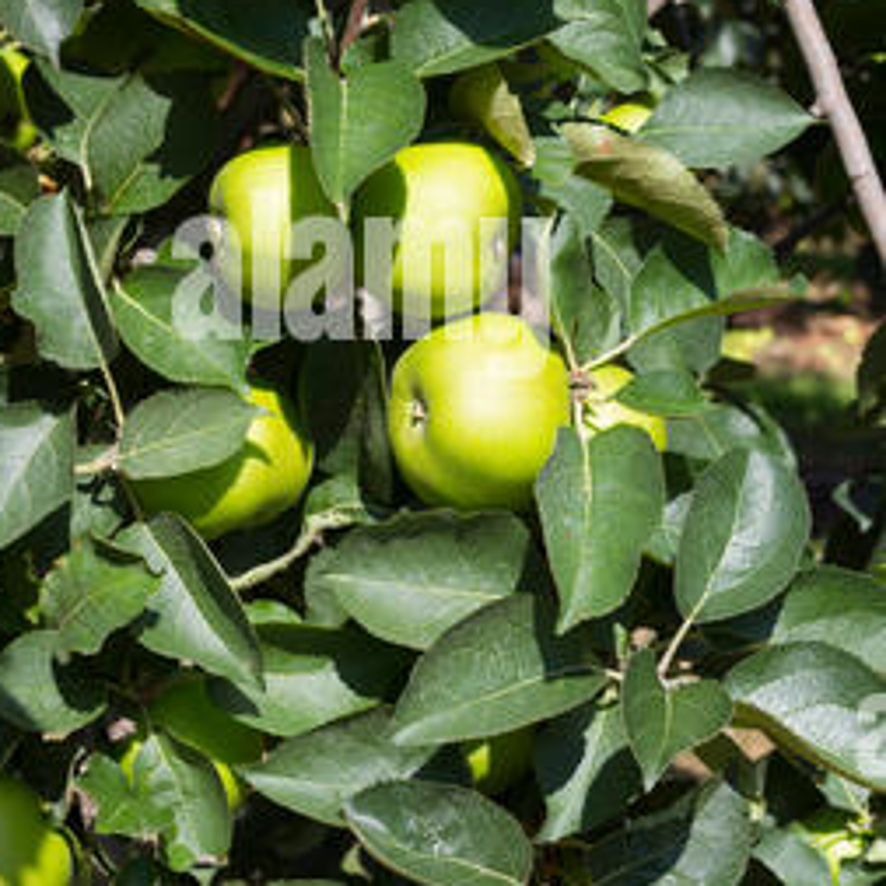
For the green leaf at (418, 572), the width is 0.05m.
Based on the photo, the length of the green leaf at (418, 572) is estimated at 0.08m.
